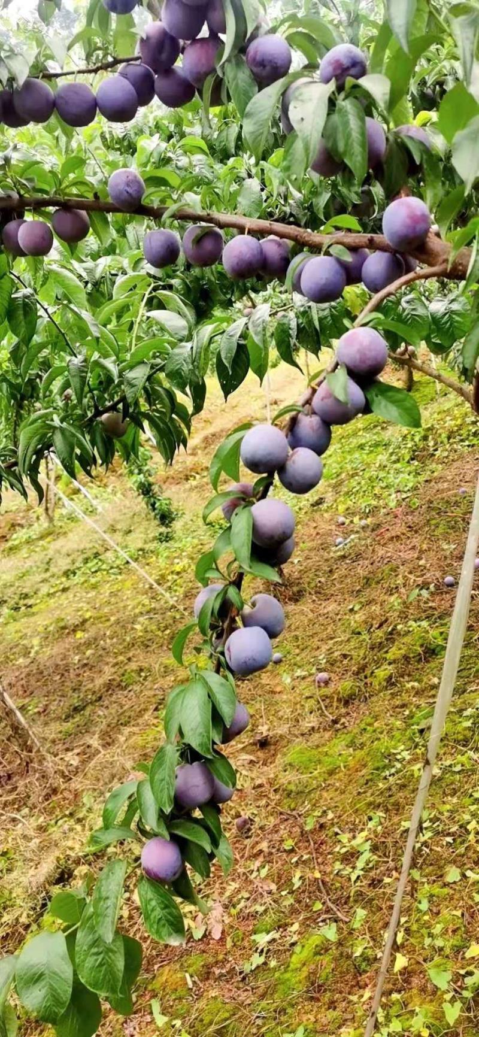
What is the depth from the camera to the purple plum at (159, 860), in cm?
73.9
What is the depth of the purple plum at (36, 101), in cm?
91.7
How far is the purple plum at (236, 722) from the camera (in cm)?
79.3
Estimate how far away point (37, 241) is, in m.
1.03
